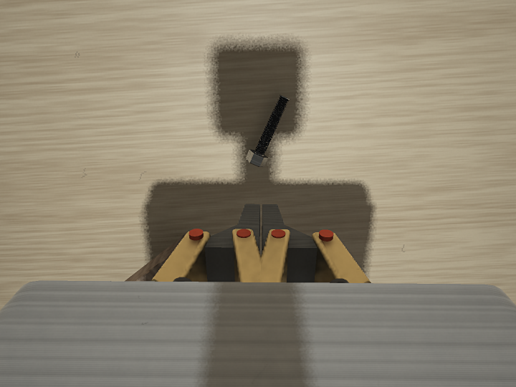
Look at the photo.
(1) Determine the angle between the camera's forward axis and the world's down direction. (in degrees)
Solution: 19
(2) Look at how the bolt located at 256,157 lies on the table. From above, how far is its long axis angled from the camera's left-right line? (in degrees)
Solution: 66
